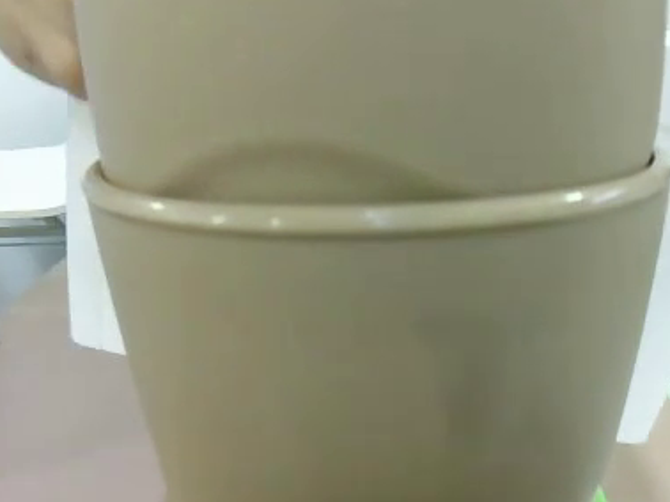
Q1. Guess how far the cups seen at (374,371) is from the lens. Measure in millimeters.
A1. 64 millimeters.

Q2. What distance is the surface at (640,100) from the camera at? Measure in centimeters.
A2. 6.4 centimeters.

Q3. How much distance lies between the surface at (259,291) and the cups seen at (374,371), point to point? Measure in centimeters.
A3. 1.4 centimeters.

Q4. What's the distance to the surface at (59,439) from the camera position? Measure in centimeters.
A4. 41.0 centimeters.

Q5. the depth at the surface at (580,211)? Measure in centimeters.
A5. 6.1 centimeters.

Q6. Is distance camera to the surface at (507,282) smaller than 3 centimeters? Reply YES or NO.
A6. NO.

